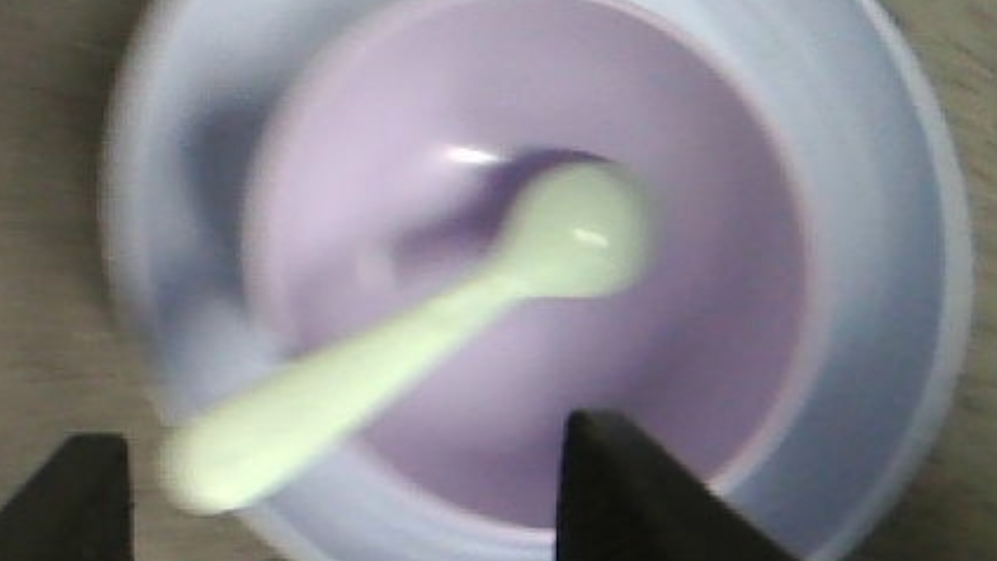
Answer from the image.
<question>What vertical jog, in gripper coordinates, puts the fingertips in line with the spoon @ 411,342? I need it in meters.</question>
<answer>Down: 0.057 m.</answer>
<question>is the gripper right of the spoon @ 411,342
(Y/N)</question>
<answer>N.</answer>
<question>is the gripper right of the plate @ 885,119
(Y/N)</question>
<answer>N.</answer>
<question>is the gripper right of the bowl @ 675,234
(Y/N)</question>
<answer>N.</answer>
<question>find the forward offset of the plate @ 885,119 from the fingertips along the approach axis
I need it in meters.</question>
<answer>~0.192 m.</answer>
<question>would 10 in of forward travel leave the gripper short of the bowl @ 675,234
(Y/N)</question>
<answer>N.</answer>
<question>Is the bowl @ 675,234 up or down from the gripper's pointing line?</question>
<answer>Down.</answer>
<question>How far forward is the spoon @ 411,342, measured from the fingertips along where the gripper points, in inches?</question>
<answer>~5.2 in.</answer>
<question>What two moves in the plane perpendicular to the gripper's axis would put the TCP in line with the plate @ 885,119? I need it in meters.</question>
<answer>Right: 0.146 m; down: 0.023 m.</answer>
